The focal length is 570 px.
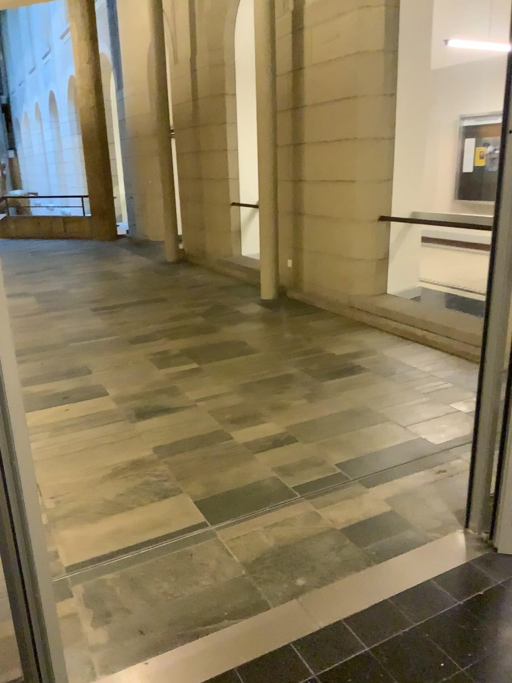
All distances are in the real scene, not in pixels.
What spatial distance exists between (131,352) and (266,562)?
113 inches

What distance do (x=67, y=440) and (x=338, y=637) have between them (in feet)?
6.46

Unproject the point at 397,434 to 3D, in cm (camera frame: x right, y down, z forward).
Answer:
(81, 57, 321)

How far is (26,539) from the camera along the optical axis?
1306 mm

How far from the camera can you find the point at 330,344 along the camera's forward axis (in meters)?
4.81

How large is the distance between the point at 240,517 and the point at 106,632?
769mm

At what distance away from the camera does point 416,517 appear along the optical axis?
2.45 metres

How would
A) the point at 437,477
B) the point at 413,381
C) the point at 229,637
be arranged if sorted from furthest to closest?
the point at 413,381 → the point at 437,477 → the point at 229,637

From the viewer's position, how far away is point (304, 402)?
3682 mm

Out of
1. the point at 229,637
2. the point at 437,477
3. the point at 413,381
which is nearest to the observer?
the point at 229,637

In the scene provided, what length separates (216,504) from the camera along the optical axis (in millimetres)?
2596

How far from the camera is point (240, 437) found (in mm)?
3234

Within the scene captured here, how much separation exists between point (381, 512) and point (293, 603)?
676 millimetres

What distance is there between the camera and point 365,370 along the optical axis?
420 cm

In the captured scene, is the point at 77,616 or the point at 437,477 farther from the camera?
the point at 437,477

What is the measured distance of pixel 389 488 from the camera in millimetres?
2674

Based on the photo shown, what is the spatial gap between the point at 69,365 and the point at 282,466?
226 centimetres

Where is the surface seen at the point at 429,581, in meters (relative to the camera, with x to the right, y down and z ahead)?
(0.64, 0.90, 2.07)

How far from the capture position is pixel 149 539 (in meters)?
2.35

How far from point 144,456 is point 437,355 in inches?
99.9

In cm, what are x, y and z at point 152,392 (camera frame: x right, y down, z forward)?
(-71, 40, 391)

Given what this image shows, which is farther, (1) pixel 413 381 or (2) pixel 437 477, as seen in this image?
(1) pixel 413 381
